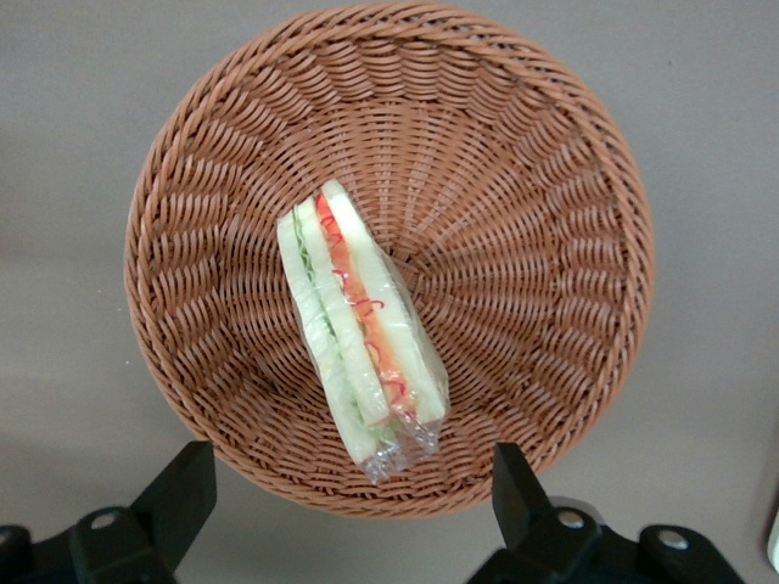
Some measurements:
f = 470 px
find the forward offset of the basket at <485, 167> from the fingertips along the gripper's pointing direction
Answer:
Something like 14.0 cm.
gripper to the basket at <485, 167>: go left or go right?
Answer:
Should be right.
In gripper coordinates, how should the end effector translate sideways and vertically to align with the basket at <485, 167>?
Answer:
Move the gripper 6.8 cm right and 11.0 cm up.
